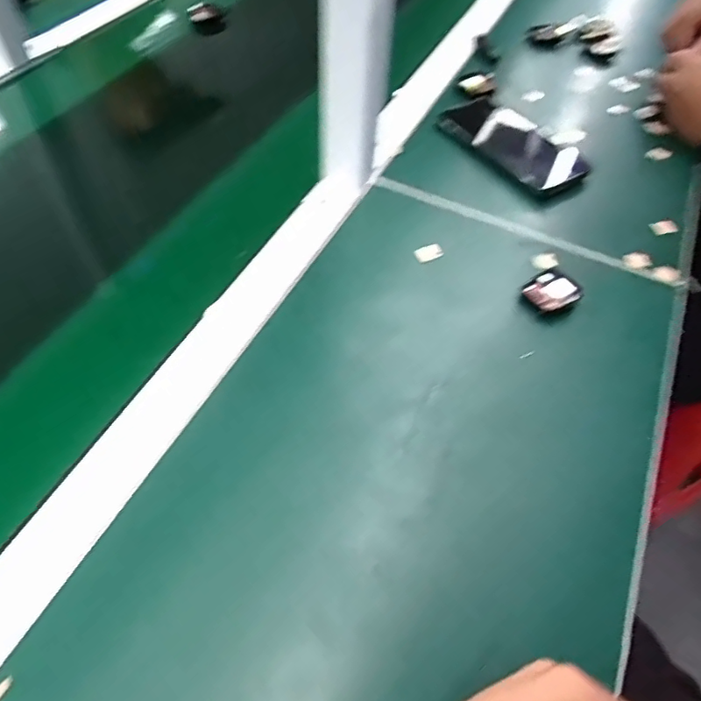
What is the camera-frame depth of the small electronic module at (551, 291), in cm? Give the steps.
Opposite edges: (537, 274), (570, 308)
Real size parallel to the image plane ~ 4.0 cm
Size in the image = sqrt((570 - 537)**2 + (308 - 274)**2) = 47 px
Focal length ~ 540 px
Depth = focal length * real size / size in the image = 540 * 4.0 / 47 = 46.0 cm
